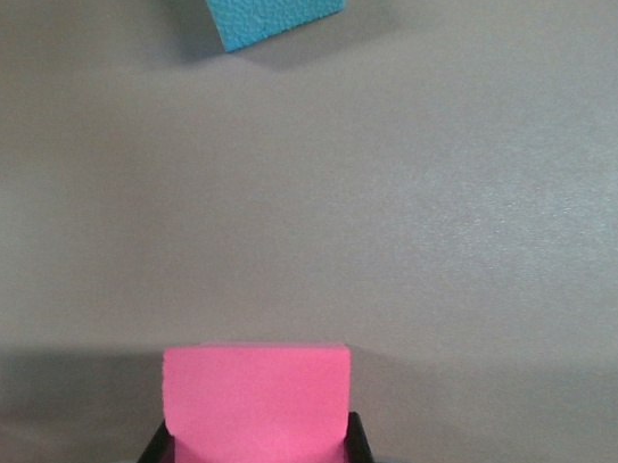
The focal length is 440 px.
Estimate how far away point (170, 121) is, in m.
0.209
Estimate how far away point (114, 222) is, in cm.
20.9
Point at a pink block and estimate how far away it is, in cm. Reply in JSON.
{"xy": [257, 412], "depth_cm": 13.3}
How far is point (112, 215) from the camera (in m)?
0.209
